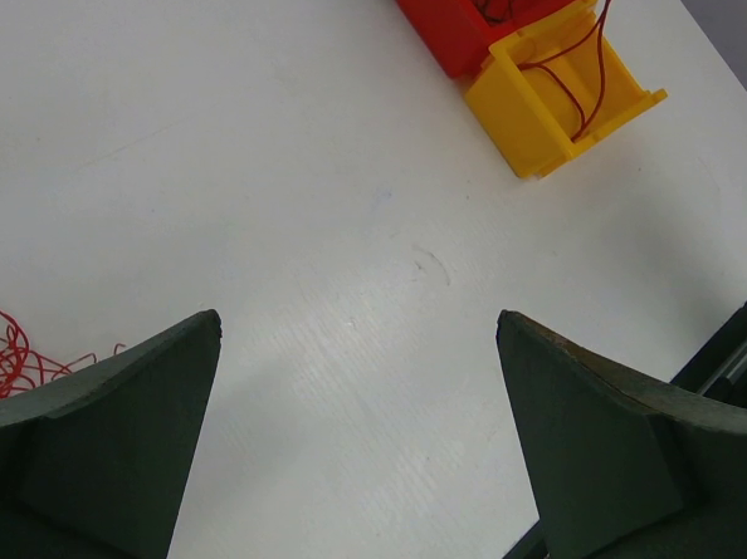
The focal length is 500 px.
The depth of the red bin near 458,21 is 425 millimeters.
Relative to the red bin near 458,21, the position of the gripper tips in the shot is lower.
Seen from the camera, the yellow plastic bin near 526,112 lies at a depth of 420 millimeters.
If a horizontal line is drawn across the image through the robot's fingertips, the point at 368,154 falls above it.
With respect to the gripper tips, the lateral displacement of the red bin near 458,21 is 84 millimeters right.
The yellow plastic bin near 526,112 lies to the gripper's right.
